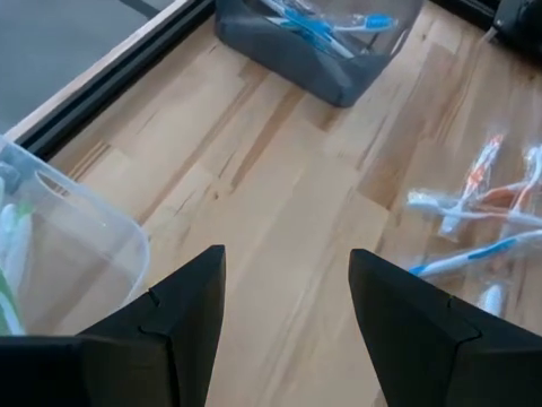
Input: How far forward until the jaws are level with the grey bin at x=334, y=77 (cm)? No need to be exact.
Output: 29 cm or so.
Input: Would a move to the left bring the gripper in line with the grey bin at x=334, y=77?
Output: no
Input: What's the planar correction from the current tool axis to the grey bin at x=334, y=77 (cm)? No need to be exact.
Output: You'd move 7 cm to the right and 5 cm up.
